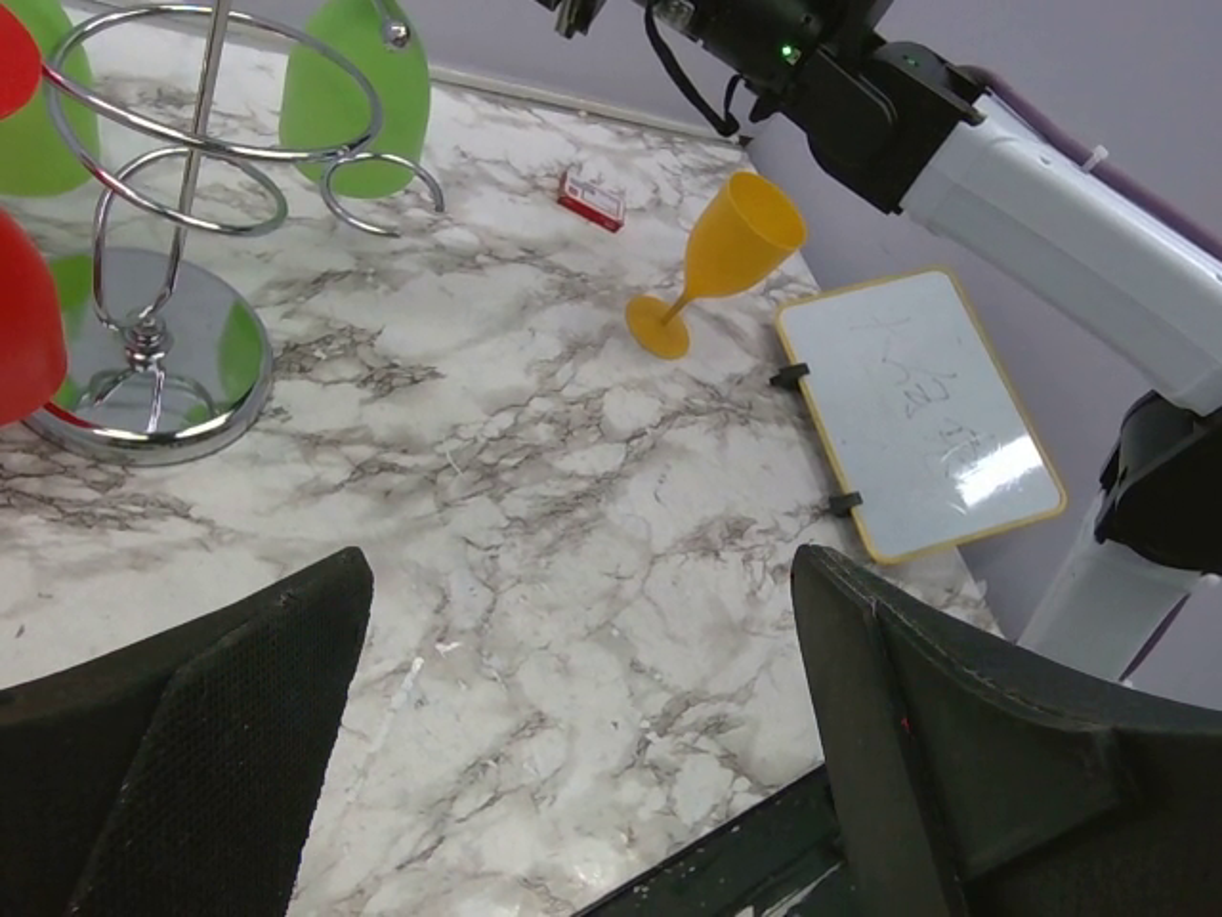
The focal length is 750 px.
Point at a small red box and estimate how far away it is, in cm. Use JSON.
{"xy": [594, 197], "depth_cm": 76.1}
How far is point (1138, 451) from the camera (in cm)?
38.5
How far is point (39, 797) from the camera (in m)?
0.062
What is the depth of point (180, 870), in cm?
8.2
